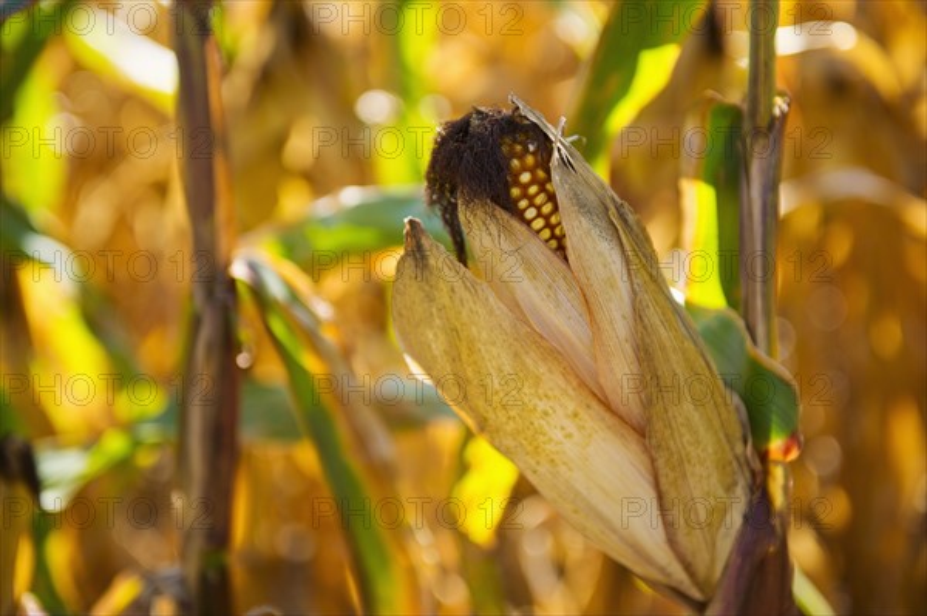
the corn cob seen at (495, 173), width 5.1cm.
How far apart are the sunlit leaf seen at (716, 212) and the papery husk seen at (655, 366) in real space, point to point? 9.6cm.
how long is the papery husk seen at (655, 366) 20.0cm.
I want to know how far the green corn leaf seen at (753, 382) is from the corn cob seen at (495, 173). 14.7cm.
